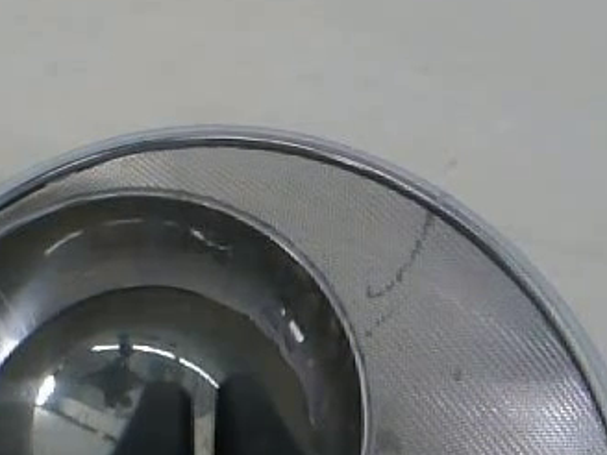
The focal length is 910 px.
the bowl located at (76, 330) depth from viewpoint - 29.3 centimeters
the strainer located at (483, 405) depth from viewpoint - 28.3 centimeters
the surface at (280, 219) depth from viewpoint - 28.9 centimeters
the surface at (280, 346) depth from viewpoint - 29.6 centimeters
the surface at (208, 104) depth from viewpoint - 39.9 centimeters
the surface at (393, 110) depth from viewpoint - 39.7 centimeters
